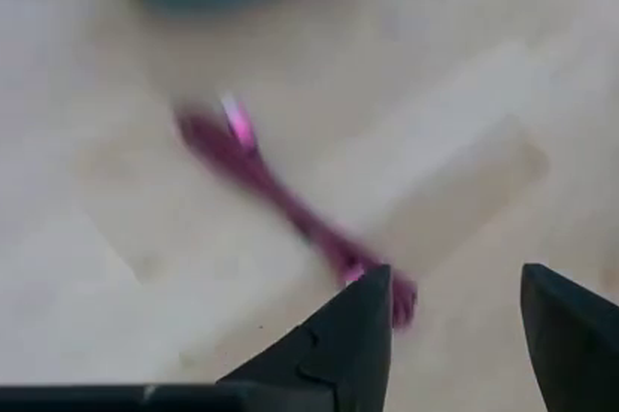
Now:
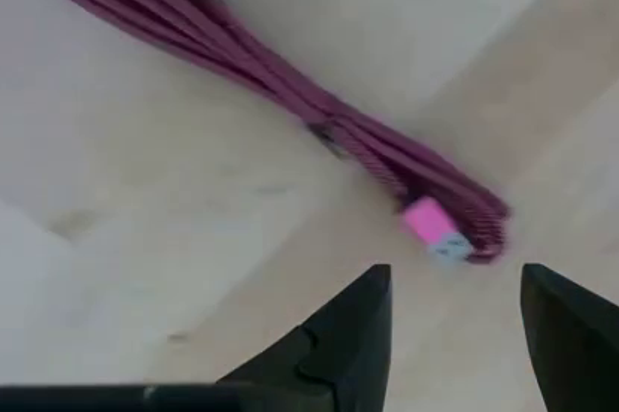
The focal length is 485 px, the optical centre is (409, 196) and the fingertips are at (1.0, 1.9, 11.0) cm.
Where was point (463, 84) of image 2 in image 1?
[390, 213]
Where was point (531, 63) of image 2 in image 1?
[431, 206]
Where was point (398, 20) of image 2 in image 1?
[354, 176]
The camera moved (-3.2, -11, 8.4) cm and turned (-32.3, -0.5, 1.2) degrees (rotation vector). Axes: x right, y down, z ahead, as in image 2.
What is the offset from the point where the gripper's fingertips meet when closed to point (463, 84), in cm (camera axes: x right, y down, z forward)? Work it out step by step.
Match in image 1: (390, 213)
Lens distortion: small
With the camera's turn undone = (390, 213) rotated by (32.3, 0.5, -1.2) degrees = (389, -87)
Disparity in y = -87 − 84 = -171 px
Pixels from centre = -87 − 196 = -283 px
Depth = (focal length × move down − pixels from centre × move ahead) / disparity = (485 × (-11) − (-283) × 8.4) / (-171) = (-5335 − (-2377.2)) / (-171) = -2957.8 / (-171) = 17.3 cm
Right of the camera = (x − centre x) × depth / focal length = (463 − 409) × 17.3 / 485 = 1.9 cm
Down from the camera = (y − centre y) × depth / focal length = (84 − 196) × 17.3 / 485 = -4.0 cm
From the fingertips = (right, down, depth) − fingertips = (1.9, -4.0, 17.3) − (1.0, 1.9, 11.0) = (0.9, -5.9, 6.3) cm
Between the fingers? no
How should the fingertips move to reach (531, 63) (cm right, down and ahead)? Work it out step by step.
Match in image 1: (431, 206)
Lens distortion: small
With the camera's turn undone = (431, 206) rotated by (32.3, 0.5, -1.2) degrees = (436, -97)
Disparity in y = -97 − 63 = -160 px
Pixels from centre = -97 − 196 = -293 px
Depth = (focal length × move down − pixels from centre × move ahead) / disparity = (485 × (-11) − (-293) × 8.4) / (-160) = (-5335 − (-2461.2)) / (-160) = -2873.8 / (-160) = 18.0 cm
Right of the camera = (x − centre x) × depth / focal length = (531 − 409) × 18.0 / 485 = 4.5 cm
Down from the camera = (y − centre y) × depth / focal length = (63 − 196) × 18.0 / 485 = -4.9 cm
From the fingertips = (right, down, depth) − fingertips = (4.5, -4.9, 18.0) − (1.0, 1.9, 11.0) = (3.5, -6.8, 7.0) cm
Between the fingers? no
